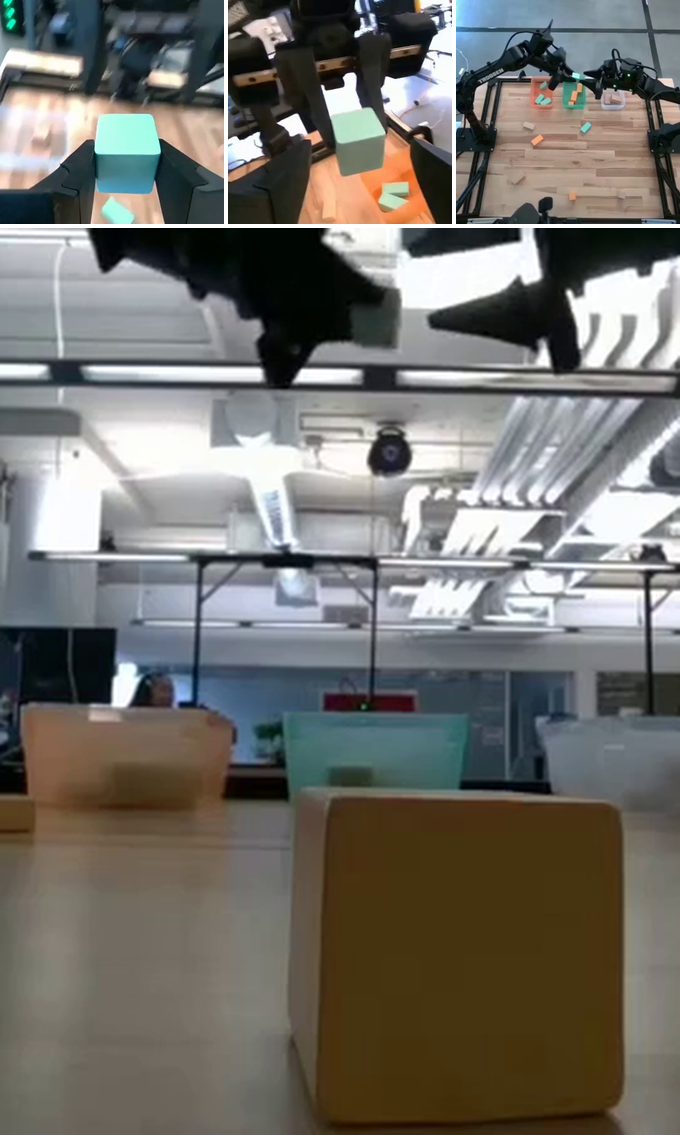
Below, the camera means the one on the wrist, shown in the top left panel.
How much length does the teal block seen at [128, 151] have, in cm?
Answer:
4.1cm
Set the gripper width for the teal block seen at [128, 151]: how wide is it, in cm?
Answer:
2.8cm
